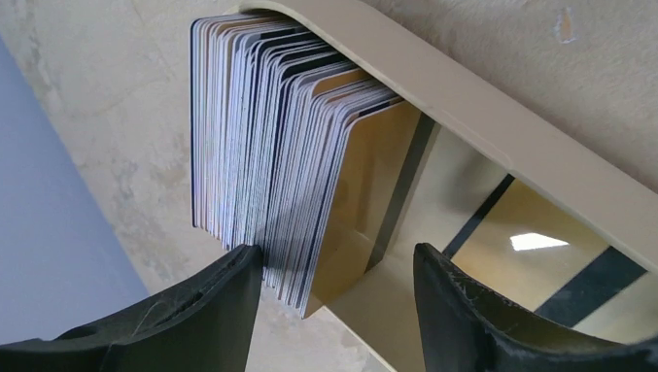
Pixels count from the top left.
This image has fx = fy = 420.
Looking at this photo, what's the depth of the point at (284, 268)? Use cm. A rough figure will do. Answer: 14 centimeters
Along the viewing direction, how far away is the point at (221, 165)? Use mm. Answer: 140 millimeters
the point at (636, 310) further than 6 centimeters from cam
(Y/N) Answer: Y
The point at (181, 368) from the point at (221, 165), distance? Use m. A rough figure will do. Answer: 0.07 meters
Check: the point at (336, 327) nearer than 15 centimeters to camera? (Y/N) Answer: N
